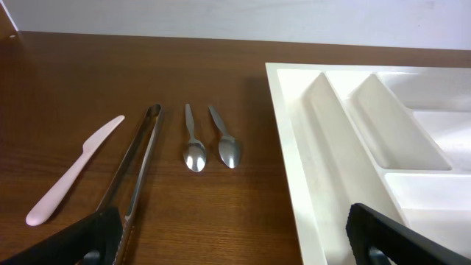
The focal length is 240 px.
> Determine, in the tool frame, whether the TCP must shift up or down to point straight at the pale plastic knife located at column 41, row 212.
Down.
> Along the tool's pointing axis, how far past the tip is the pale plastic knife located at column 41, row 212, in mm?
107 millimeters.
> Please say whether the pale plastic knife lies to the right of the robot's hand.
No.
